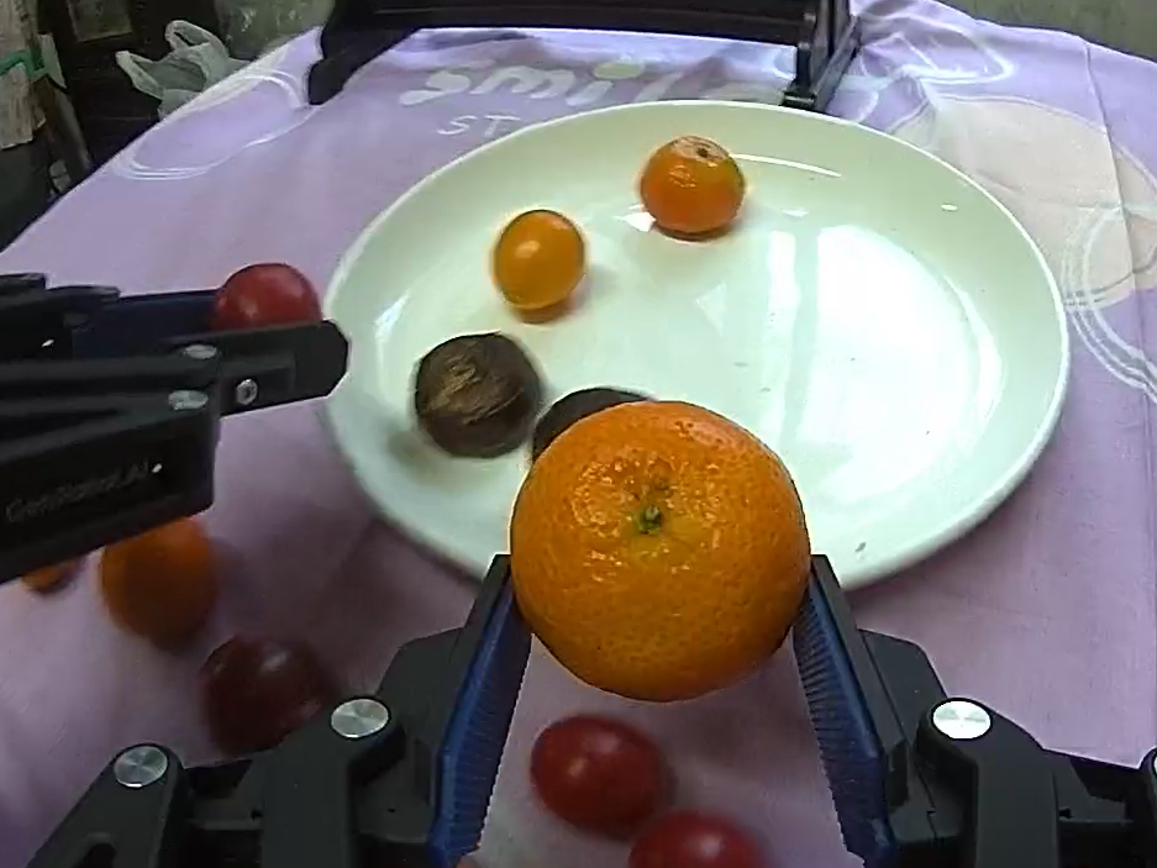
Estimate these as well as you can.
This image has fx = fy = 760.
When painting this scene from back to front, would the big orange at (656, 531) be painted before the red tomato at (594, 771)?
Answer:
no
If the big orange at (656, 531) and the red tomato at (594, 771) swapped places, would the big orange at (656, 531) end up farther from the camera than it is now?
Answer:
yes
With image rows numbered from the top starting at zero, is the row number of the big orange at (656, 531) larger than that of the red tomato at (594, 771)?
Answer:
no
